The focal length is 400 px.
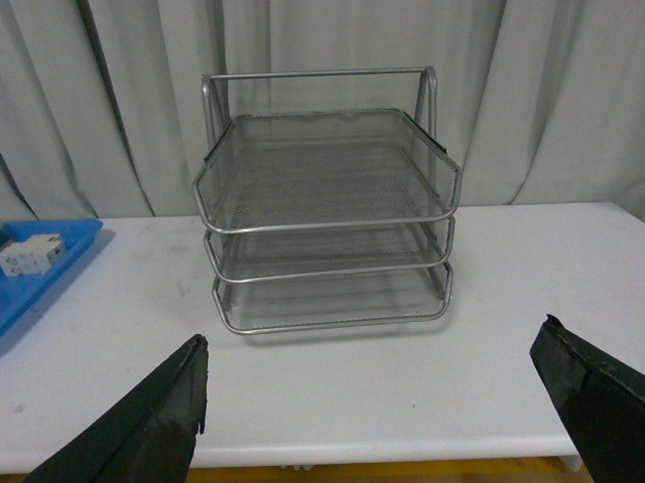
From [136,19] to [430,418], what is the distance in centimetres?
64.6

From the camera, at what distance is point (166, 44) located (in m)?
0.576

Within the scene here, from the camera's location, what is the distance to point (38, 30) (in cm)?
57.2

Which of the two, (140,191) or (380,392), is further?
(140,191)

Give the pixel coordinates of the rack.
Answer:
[325,227]

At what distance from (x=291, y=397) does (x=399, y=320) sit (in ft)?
0.466

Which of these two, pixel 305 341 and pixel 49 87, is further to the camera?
pixel 49 87

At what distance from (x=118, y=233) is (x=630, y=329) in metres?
0.784

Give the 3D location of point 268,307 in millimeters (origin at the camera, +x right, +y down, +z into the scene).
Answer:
(-72, 81, 535)

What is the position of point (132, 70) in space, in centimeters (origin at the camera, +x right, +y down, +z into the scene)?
(-29.2, -26.9, 60.9)

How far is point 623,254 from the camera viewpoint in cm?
61.3

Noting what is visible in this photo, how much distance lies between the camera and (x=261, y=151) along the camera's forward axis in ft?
2.287

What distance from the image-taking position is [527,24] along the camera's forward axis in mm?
574

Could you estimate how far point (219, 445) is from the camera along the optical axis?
36.7 cm

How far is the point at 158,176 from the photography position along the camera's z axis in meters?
0.714

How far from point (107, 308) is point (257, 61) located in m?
0.420

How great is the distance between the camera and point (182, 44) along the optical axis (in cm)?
57.6
